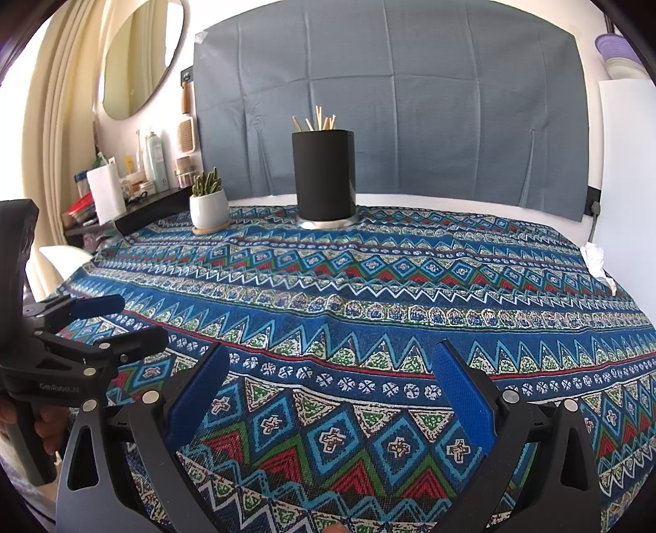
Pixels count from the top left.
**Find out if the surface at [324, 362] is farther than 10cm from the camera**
Yep.

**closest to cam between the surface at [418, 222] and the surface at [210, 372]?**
The surface at [210, 372].

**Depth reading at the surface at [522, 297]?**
21.0cm.

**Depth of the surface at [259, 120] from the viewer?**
57.4cm.

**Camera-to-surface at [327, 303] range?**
22.8cm.

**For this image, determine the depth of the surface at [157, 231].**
51.2cm.

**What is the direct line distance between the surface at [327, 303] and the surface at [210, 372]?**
14.8cm.

